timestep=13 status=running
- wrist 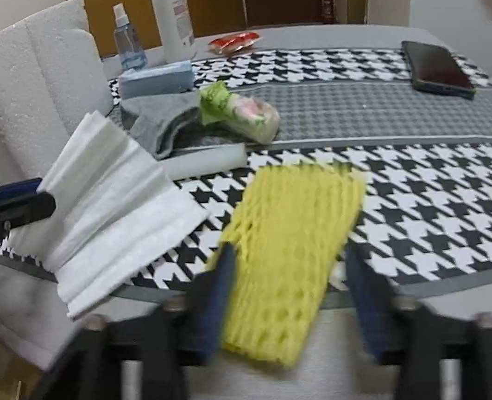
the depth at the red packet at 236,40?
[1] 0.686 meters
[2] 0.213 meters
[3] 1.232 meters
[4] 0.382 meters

4

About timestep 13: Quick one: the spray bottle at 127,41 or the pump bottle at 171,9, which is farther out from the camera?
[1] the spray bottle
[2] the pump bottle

1

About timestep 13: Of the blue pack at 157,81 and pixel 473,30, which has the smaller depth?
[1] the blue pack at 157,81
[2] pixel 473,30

1

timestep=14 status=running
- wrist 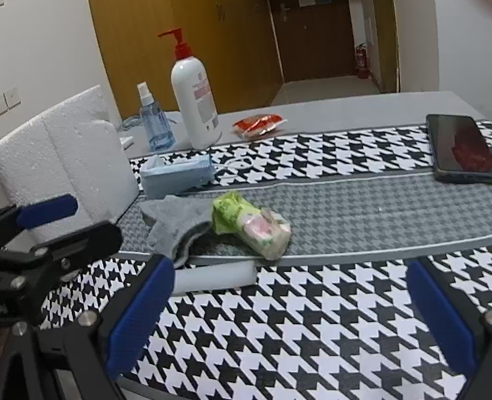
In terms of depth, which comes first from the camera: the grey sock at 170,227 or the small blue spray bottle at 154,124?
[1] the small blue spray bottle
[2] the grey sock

2

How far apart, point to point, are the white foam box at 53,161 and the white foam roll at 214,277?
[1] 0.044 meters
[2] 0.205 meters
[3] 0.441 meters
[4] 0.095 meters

2

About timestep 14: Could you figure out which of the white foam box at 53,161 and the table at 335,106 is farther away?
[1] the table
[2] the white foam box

1

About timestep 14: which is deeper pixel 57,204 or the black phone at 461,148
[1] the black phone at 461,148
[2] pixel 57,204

1

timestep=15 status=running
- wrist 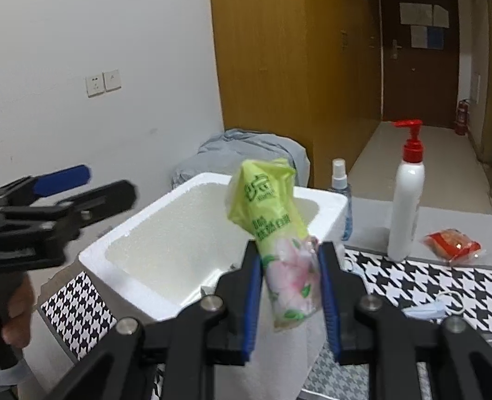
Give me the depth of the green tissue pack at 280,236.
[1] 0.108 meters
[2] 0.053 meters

1

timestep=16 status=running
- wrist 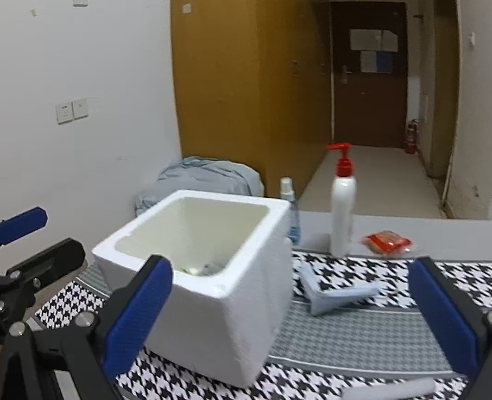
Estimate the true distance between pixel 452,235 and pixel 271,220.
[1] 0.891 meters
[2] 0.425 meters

2

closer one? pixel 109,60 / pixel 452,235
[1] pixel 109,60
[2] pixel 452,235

2

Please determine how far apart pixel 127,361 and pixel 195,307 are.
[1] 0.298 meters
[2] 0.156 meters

2

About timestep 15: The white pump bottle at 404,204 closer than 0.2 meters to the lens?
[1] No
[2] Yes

1

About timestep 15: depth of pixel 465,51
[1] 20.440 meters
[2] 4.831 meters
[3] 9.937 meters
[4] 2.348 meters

4

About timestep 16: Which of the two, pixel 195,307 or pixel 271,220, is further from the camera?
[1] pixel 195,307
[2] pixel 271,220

2

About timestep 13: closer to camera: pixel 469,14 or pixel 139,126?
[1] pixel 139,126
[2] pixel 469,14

1

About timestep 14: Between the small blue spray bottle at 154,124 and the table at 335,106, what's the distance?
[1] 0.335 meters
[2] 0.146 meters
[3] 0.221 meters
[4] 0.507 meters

1

